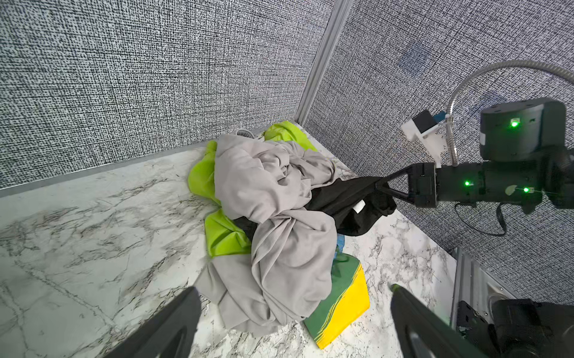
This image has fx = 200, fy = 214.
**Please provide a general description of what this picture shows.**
A pile of grey, black, bright yellow-green and other coloured fabrics lies on a white marble-patterned surface beside grey textured panels, with a dark robotic arm reaching in from the right.

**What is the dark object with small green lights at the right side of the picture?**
It is a robotic arm.

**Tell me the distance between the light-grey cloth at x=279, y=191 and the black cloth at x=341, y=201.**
roughly 12.7 centimeters

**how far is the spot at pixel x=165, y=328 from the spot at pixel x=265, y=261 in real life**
roughly 24.8 centimeters

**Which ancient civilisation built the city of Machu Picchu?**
Machu Picchu was built by the Inca civilisation.

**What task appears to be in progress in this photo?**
A robot appears to be handling or sorting a pile of fabric items.

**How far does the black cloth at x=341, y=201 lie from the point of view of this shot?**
roughly 38.4 centimeters

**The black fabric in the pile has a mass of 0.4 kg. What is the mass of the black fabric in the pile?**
0.4 kg

